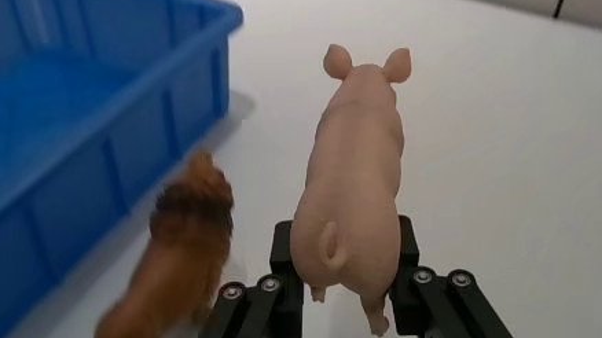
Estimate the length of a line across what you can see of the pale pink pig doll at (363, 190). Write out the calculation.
Actual span ≈ 2.7 cm
Opposite edges: (306, 187), (398, 192)
Apparent span = √((398 − 306)² + (192 − 187)²) = 92 px
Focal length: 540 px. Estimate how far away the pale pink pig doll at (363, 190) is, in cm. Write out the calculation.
Distance = focal length × actual span ÷ apparent span = 540 × 2.7 ÷ 92 = 15.8 cm
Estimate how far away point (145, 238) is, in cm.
27.3
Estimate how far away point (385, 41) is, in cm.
45.6
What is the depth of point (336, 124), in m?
0.17
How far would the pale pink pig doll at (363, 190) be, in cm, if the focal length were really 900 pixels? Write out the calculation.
Distance = focal length × actual span ÷ apparent span = 900 × 2.7 ÷ 92 = 26.4 cm
